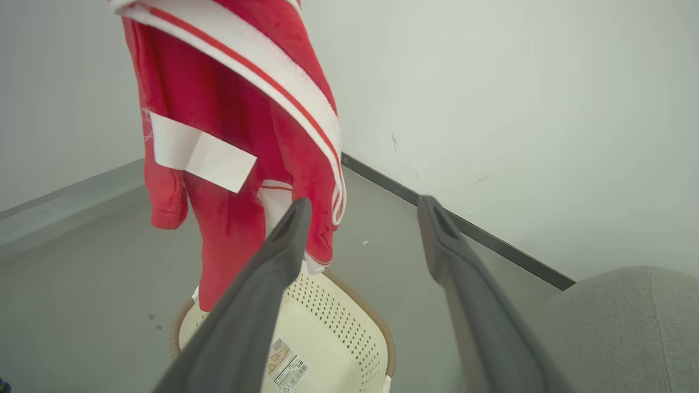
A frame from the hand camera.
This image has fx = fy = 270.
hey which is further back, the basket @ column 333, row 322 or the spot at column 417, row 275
the spot at column 417, row 275
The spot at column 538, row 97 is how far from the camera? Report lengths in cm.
51.0 cm
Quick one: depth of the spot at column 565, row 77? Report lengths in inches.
18.6 in
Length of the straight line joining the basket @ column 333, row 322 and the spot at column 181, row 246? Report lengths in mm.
397 mm
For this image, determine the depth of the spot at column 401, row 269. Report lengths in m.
0.662 m
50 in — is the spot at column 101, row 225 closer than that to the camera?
yes
